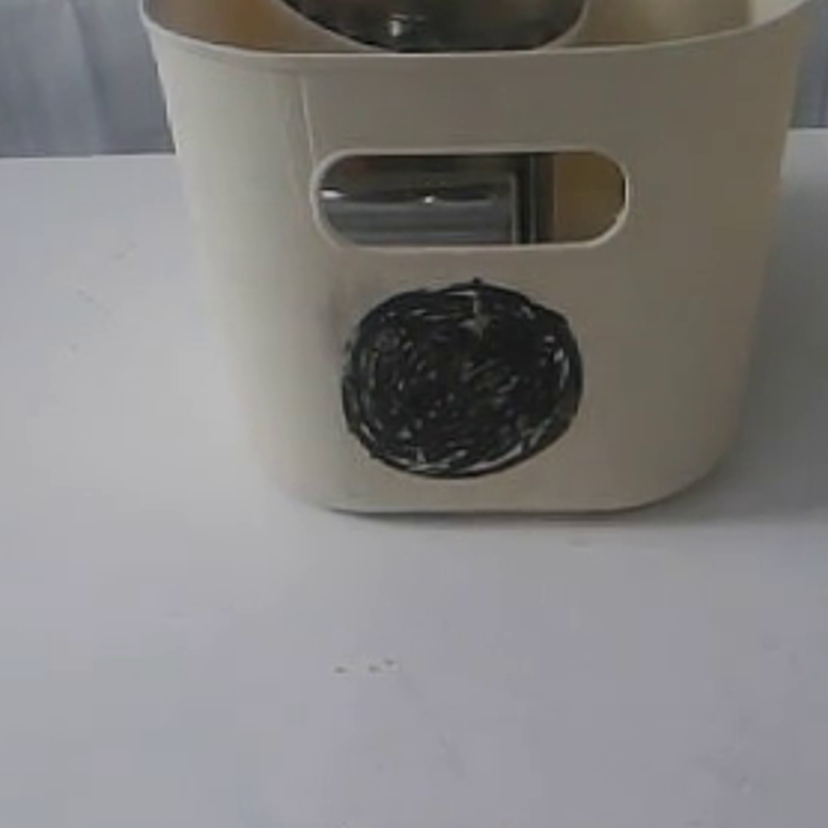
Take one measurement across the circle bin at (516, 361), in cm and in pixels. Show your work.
Physical size ~ 15.7 cm
Edges: (192, 214), (772, 214)
Size in pixels = 772 - 192 = 580 px
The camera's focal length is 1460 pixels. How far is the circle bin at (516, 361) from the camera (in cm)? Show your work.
Distance from the camera = focal length * physical size / size in pixels = 1460 * 15.7 / 580 = 39.5 cm
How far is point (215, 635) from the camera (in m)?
0.402
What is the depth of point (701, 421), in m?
0.431
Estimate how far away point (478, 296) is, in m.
0.389
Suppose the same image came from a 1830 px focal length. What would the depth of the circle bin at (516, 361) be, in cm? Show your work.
Distance from the camera = focal length * physical size / size in pixels = 1830 * 15.7 / 580 = 49.5 cm
